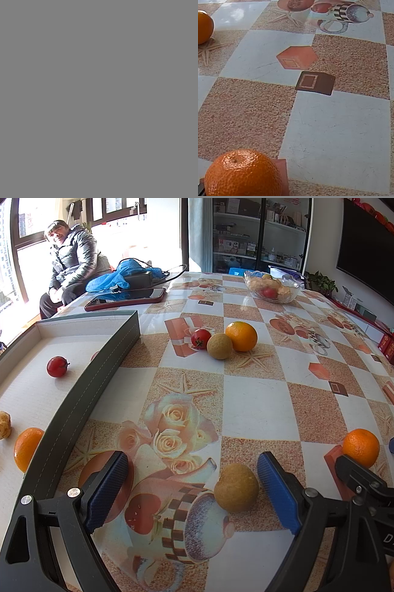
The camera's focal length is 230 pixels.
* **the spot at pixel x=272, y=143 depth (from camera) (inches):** 5.1
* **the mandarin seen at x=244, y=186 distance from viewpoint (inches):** 3.4
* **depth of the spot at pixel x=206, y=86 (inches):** 6.4
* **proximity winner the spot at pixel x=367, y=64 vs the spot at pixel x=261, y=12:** spot at pixel x=367, y=64
